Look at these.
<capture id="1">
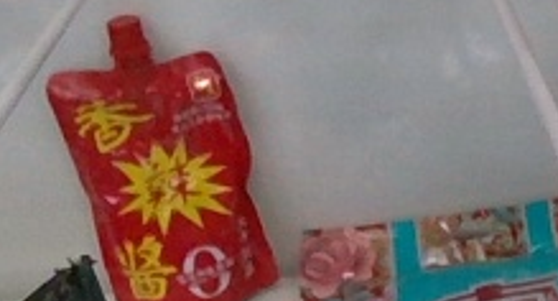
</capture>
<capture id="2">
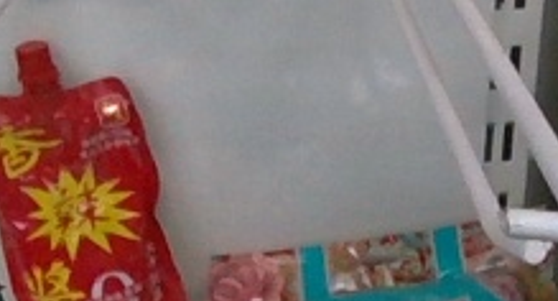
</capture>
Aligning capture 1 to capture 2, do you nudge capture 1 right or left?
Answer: left
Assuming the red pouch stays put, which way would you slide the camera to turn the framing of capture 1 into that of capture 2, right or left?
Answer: right
